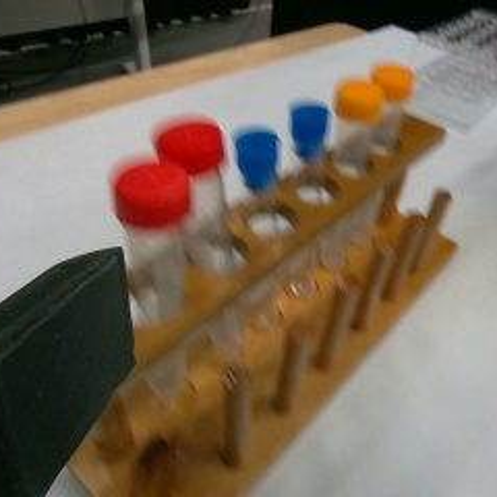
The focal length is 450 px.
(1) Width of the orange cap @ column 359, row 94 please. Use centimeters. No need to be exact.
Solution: 2 cm.
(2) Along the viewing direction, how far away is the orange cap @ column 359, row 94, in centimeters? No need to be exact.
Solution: 19 cm.
